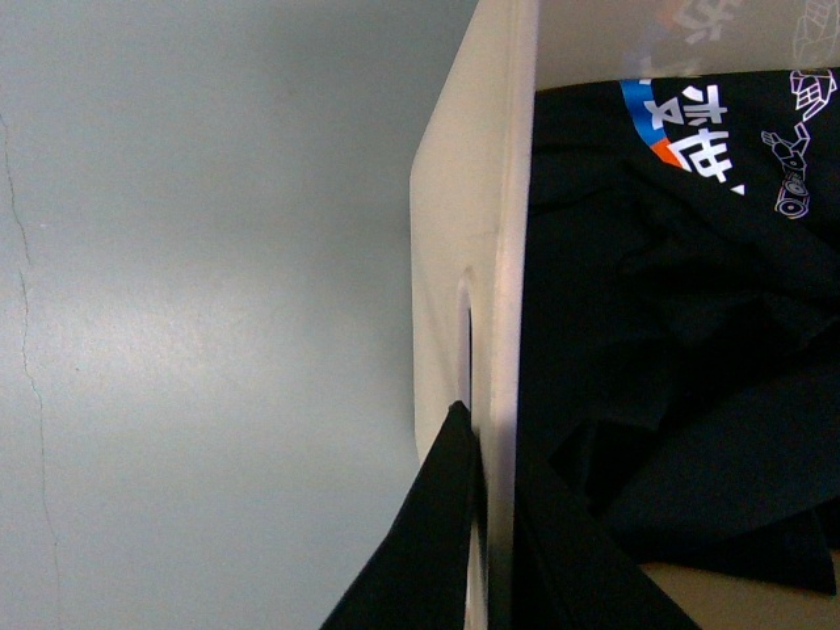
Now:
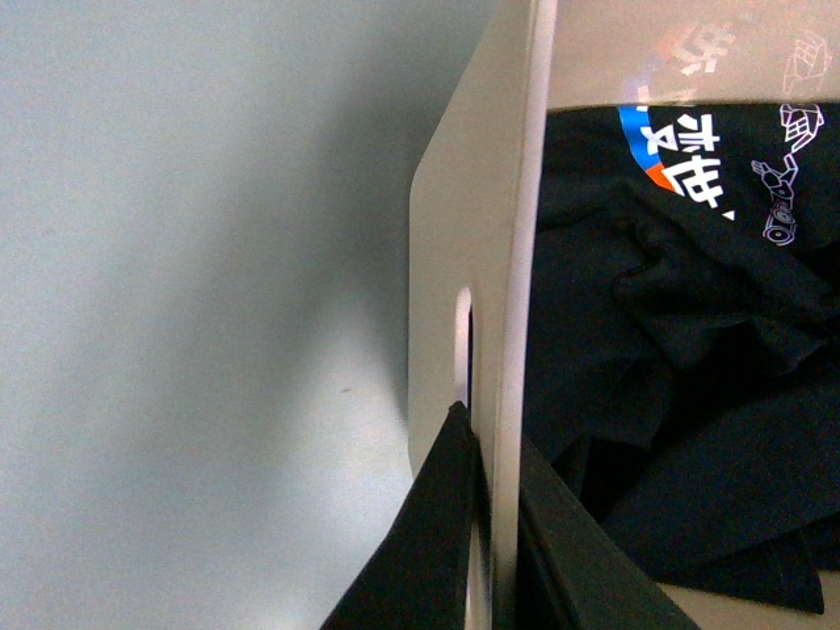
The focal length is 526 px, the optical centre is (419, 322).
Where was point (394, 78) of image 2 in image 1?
out of view
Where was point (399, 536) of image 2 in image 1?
on the gripper
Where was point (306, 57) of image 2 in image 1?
out of view
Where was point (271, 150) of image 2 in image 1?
[197, 59]
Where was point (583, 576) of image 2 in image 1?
on the gripper
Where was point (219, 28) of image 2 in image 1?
out of view
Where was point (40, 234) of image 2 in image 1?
out of view
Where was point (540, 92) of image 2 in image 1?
moved
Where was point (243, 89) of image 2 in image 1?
out of view
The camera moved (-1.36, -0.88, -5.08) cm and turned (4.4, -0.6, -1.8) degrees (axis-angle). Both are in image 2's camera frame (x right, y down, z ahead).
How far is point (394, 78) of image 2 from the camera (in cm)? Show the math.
Match in image 1: out of view, so can't triangulate
Depth by eye ≈ 32.8 cm
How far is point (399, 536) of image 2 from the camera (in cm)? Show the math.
Match in image 1: it moves with the camera, so can't triangulate
Depth by eye ≈ 6.5 cm
